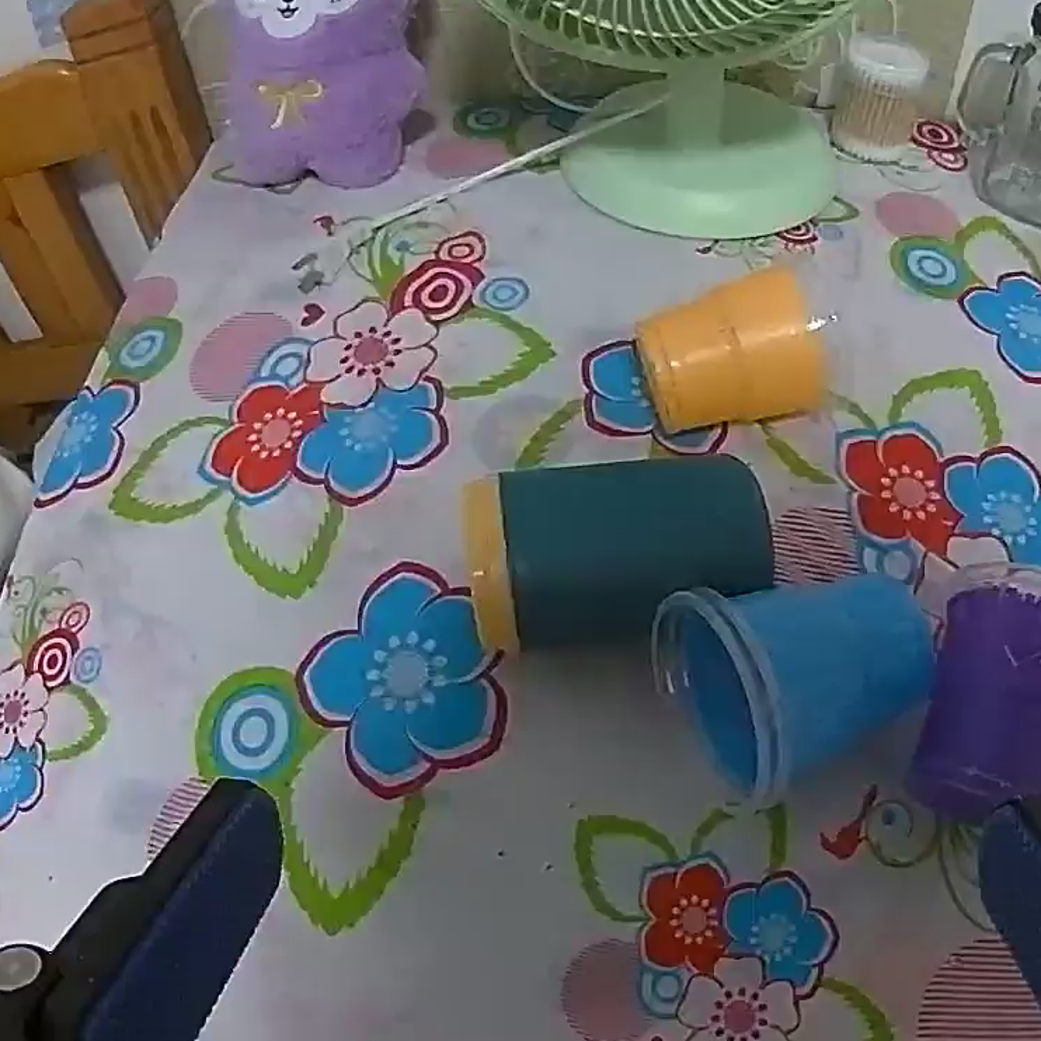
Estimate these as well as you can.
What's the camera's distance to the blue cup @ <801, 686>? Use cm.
about 26.0 centimeters
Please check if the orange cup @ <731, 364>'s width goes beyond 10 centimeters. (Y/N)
N
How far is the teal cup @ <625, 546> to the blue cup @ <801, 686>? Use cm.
about 8.1 centimeters
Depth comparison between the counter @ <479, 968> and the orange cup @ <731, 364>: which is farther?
the orange cup
